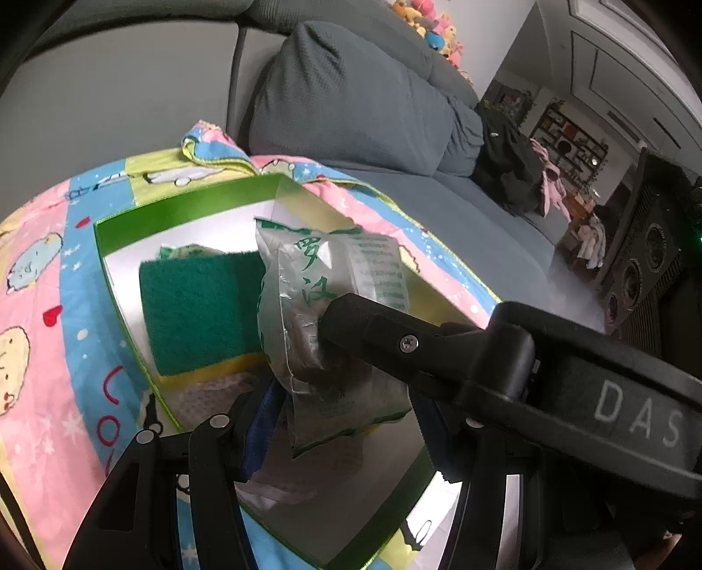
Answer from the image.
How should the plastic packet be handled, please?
Grip it gently but securely so that the thin plastic doesn't tear.
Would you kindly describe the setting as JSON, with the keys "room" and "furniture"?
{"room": "living room", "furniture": "sofa"}
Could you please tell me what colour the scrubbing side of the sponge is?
Dark green
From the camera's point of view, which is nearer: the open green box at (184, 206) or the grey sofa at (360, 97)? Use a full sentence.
In the comparison between the open green box at (184, 206) and the grey sofa at (360, 97), the closer to the camera is the open green box.
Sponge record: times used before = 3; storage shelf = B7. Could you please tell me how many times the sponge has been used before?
3 times
